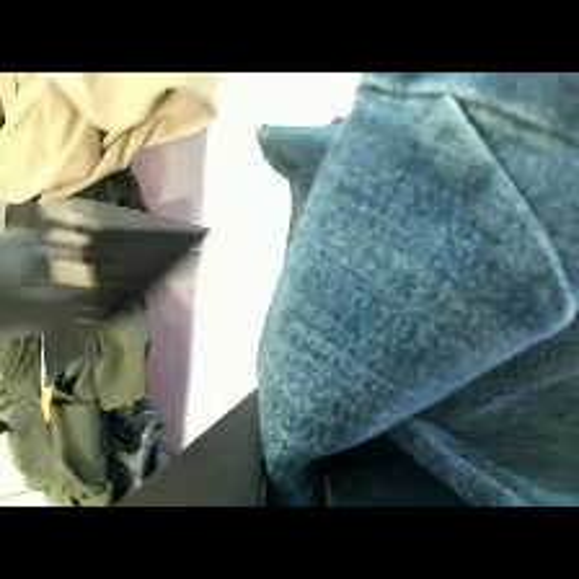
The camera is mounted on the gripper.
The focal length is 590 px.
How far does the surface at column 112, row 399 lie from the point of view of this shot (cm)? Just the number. 71.2
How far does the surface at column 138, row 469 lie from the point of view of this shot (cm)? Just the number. 73.5
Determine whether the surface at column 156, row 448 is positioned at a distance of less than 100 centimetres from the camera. yes
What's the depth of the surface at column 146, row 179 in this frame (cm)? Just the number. 73.8
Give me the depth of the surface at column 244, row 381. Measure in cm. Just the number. 61.9
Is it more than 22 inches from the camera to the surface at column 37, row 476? yes
